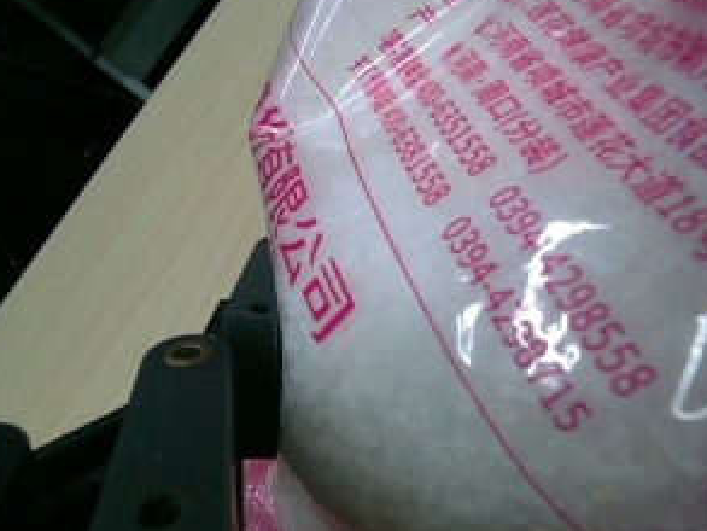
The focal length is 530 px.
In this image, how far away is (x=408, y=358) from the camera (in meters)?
0.070

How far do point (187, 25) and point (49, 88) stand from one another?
0.428 metres

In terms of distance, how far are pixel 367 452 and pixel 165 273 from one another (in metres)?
0.291

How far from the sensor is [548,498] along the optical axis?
0.058m

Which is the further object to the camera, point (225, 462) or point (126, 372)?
point (126, 372)

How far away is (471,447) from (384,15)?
79 millimetres

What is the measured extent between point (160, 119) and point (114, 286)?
0.156 metres

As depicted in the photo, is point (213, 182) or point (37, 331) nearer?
point (213, 182)

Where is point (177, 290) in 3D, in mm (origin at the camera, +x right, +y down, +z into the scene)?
(-106, 15, 319)

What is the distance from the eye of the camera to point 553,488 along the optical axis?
0.189ft

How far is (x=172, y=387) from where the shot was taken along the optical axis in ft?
0.226

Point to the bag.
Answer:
(529, 225)

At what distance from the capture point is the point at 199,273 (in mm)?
313

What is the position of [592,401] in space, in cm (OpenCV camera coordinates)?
(2.7, 1.5, 5.7)

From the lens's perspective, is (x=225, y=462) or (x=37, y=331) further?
(x=37, y=331)

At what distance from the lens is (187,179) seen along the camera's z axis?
37.0cm

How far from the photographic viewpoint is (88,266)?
1.323ft

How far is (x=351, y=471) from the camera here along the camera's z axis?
0.242ft
